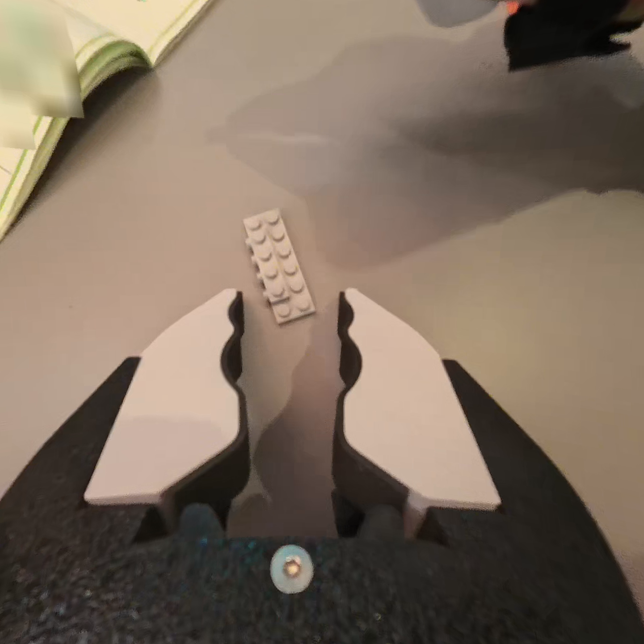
- the camera and pixel column 295, row 541 less than 0.1 m apart?
A) Yes
B) No
- A
- I want to know how far pixel column 52, row 458 is from pixel column 295, row 541.
A) 0.05 m
B) 0.07 m
- A
- At what distance from the camera does pixel column 642, row 10 appear?
A) 0.06 m
B) 0.12 m
- B
